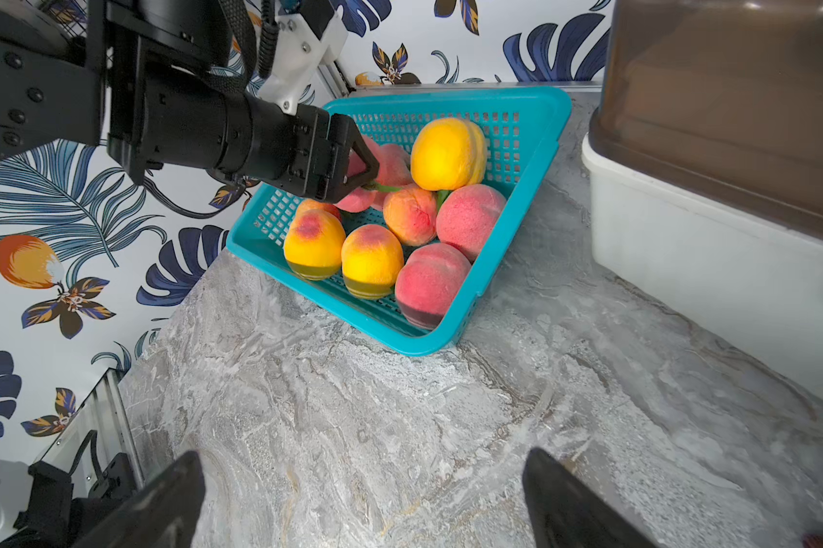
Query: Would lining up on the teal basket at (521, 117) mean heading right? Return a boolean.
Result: True
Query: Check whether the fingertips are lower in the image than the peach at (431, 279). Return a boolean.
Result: True.
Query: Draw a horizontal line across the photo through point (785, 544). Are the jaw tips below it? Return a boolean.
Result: False.
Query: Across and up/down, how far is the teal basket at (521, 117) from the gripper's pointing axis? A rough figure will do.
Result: Right: 0.15 meters, up: 0.08 meters.
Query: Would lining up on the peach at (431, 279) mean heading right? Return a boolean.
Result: True
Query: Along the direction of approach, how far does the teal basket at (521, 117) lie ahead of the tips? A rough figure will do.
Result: 0.29 meters.
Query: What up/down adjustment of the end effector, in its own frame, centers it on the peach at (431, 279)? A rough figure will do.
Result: Down: 0.04 meters.
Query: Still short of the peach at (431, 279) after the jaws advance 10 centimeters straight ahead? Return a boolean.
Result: True
